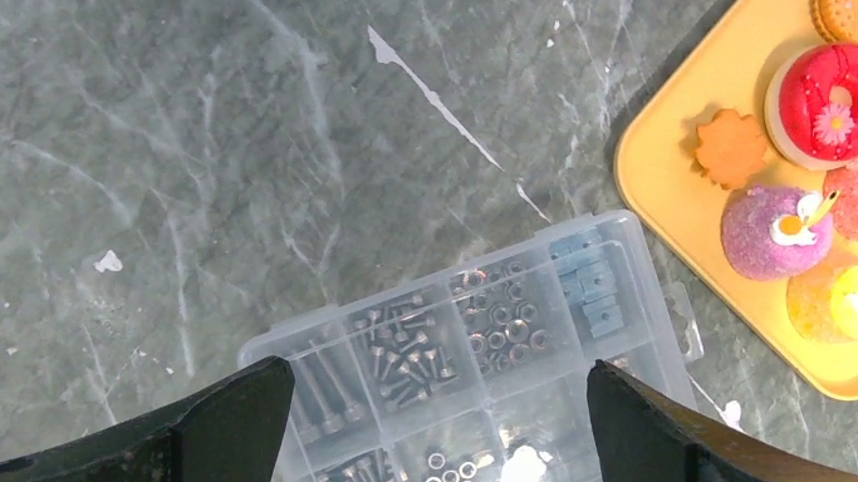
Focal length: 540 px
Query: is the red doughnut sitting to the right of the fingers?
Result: Yes
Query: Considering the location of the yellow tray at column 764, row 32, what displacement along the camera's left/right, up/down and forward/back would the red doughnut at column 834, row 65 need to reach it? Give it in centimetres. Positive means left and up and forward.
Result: (2.4, 3.0, 2.4)
